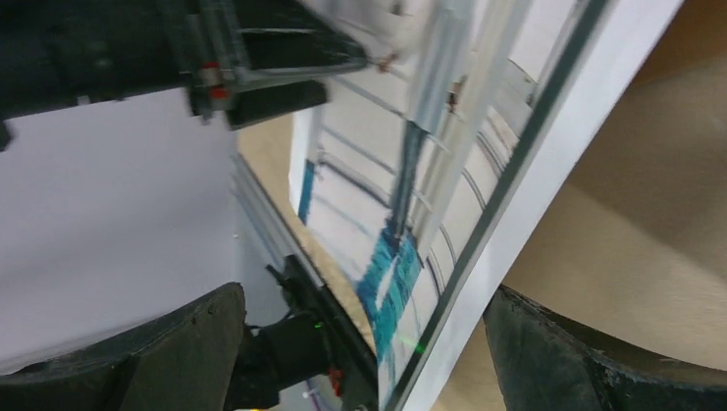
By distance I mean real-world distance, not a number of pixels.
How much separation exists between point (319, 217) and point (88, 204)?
332mm

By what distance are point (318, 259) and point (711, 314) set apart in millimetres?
327

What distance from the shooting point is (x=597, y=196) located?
0.176m

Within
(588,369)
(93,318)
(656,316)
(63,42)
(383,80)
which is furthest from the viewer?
(93,318)

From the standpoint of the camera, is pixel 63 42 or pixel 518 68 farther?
pixel 63 42

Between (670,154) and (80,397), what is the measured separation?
0.598 feet

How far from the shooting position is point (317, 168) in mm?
383

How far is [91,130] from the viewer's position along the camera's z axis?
48.5cm

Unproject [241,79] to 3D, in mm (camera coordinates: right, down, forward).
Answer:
(-60, -62, 213)

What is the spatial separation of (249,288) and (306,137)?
0.366m

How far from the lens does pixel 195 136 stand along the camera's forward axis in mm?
554

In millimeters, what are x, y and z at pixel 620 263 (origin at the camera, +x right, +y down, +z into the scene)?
(105, 24, 172)

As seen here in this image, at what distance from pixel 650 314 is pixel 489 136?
10.4 centimetres

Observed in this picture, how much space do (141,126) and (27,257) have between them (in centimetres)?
22.7

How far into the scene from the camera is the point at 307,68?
0.233 metres

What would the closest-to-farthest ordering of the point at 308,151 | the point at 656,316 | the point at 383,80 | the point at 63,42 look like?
the point at 656,316 < the point at 63,42 < the point at 383,80 < the point at 308,151

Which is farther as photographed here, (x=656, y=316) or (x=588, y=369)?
(x=656, y=316)

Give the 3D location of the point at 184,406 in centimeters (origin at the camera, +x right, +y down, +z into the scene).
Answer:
(-4.2, 4.7, 9.8)

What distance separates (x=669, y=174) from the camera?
152 millimetres

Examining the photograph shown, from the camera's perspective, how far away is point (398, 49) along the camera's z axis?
262 millimetres

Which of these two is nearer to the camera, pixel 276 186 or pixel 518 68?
pixel 518 68

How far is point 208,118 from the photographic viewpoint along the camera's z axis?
262mm

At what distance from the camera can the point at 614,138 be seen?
6.52 inches
